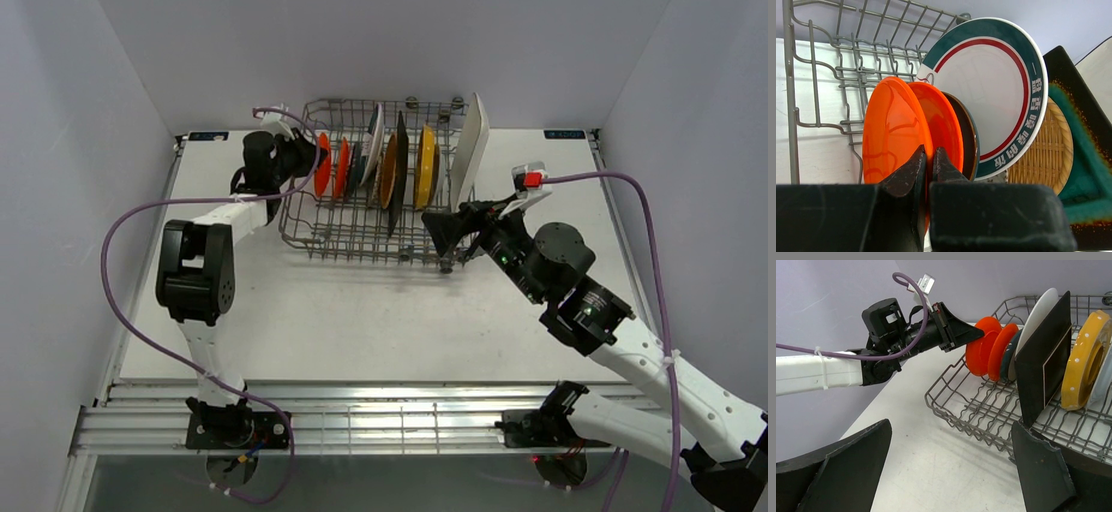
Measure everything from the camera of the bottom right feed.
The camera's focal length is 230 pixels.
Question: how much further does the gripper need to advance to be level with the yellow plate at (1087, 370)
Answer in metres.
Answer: Approx. 0.201 m.

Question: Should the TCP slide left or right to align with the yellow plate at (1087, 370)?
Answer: Right.

